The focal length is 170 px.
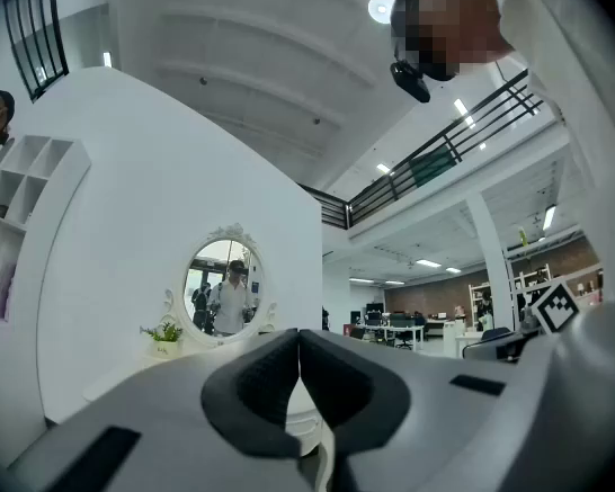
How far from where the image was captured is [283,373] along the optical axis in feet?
0.280

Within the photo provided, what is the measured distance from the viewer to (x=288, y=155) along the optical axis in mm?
4796

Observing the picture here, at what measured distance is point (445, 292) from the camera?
4643mm

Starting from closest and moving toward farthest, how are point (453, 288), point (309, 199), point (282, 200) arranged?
point (282, 200), point (309, 199), point (453, 288)

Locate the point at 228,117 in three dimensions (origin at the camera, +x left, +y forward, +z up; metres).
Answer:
(2.020, 3.523, 3.360)

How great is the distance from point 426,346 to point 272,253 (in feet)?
18.797

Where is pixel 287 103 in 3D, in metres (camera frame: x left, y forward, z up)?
(0.426, 3.345, 3.435)

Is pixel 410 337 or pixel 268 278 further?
pixel 410 337

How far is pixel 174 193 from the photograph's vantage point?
0.871m

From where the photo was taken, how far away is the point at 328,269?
15.532ft

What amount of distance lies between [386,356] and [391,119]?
5036mm

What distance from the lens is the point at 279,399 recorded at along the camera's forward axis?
7.8cm

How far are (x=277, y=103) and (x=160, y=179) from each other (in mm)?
3928

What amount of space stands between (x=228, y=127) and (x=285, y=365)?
530.6 centimetres

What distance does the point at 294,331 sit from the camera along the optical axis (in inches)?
4.11

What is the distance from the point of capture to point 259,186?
4.012 feet

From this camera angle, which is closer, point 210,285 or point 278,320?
point 210,285

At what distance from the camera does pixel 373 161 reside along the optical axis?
4.650 m

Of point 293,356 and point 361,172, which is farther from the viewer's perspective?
point 361,172

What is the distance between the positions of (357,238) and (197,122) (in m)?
3.223

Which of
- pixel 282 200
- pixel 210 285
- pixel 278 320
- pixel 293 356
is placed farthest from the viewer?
pixel 282 200

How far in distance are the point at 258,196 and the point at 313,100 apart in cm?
377.6

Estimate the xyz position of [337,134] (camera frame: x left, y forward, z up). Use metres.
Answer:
(-0.836, 4.091, 3.002)
